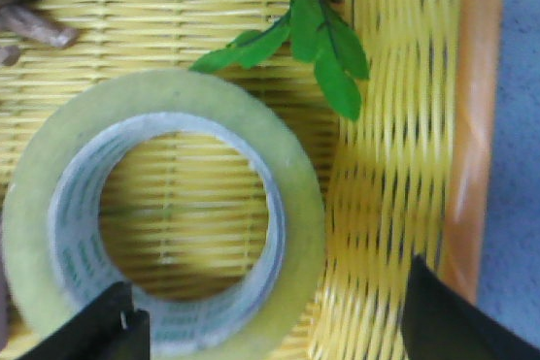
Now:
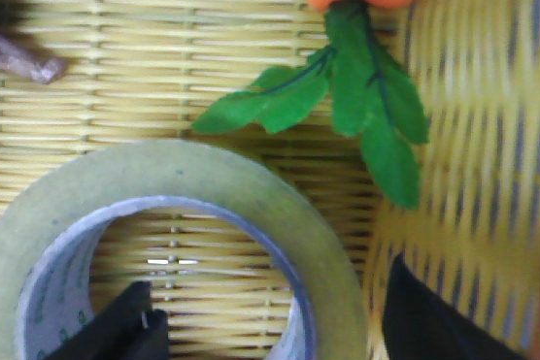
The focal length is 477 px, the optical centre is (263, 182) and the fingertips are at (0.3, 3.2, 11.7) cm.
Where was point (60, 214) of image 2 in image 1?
[84, 129]
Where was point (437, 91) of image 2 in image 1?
[375, 42]
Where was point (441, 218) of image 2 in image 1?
[381, 141]
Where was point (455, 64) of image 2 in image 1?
[386, 18]
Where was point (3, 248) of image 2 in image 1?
[39, 158]
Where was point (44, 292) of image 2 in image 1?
[68, 201]
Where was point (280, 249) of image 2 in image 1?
[255, 151]
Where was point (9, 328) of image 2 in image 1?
[42, 224]
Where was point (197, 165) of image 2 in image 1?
[190, 88]
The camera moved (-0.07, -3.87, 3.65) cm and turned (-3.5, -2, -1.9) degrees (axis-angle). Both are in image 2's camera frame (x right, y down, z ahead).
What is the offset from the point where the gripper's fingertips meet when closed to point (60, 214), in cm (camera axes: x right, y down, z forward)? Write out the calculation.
Same point in image 1: (84, 129)
Lens distortion: small
Corrected for the turn = (84, 129) rotated by (3.5, 2, 1.9) degrees = (104, 94)
Disparity in y = 94 - 214 = -120 px
Pixels from centre = 94 - 182 = -88 px
Depth = (focal length * move down - pixels from centre * move ahead) / disparity = (477 * (-3.87) - (-88) * 3.65) / (-120) = (-1845.99 - (-321.2)) / (-120) = -1524.79 / (-120) = 12.7 cm
Right of the camera = (x - centre x) * depth / focal length = (60 - 263) * 12.7 / 477 = -5.4 cm
Down from the camera = (y - centre y) * depth / focal length = (214 - 182) * 12.7 / 477 = 0.9 cm
Offset = (right, down, depth) - fingertips = (-5.4, 0.9, 12.7) - (0.3, 3.2, 11.7) = (-5.7, -2.3, 1.0) cm
If I closed now, would that point be between the fingertips? no
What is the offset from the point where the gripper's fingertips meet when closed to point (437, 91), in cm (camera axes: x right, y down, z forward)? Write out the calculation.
Same point in image 1: (375, 42)
Lens distortion: small
Corrected for the turn = (375, 42) rotated by (3.5, 2, 1.9) degrees = (400, 13)
Disparity in y = 13 - 91 = -78 px
Pixels from centre = 13 - 182 = -169 px
Depth = (focal length * move down - pixels from centre * move ahead) / disparity = (477 * (-3.87) - (-169) * 3.65) / (-78) = (-1845.99 - (-616.85)) / (-78) = -1229.14 / (-78) = 15.8 cm
Right of the camera = (x - centre x) * depth / focal length = (437 - 263) * 15.8 / 477 = 5.8 cm
Down from the camera = (y - centre y) * depth / focal length = (91 - 182) * 15.8 / 477 = -3.0 cm
Offset = (right, down, depth) - fingertips = (5.8, -3.0, 15.8) - (0.3, 3.2, 11.7) = (5.5, -6.2, 4.1) cm
If I closed now, would that point be between the fingertips? no
